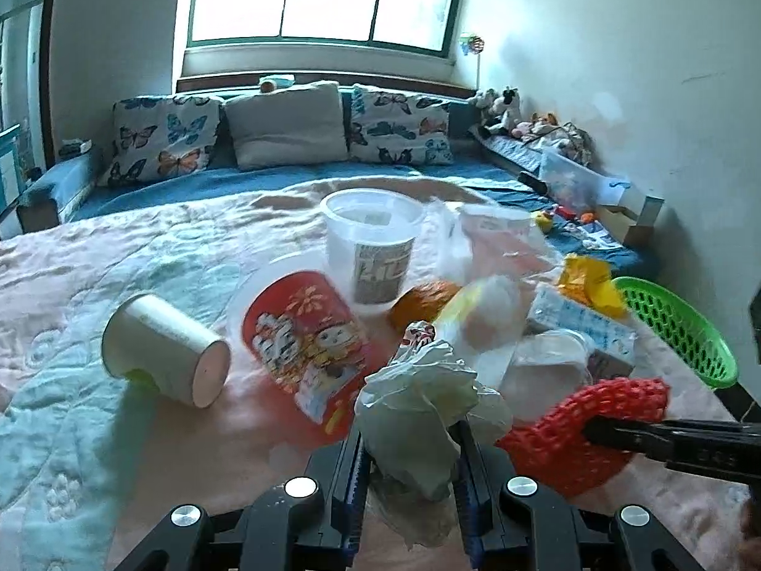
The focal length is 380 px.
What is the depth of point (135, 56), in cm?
119.8
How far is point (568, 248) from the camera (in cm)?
133.8
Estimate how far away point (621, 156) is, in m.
1.584
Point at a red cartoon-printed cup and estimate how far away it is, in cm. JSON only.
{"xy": [299, 328], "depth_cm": 22.3}
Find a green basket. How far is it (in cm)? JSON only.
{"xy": [692, 337], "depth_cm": 55.1}
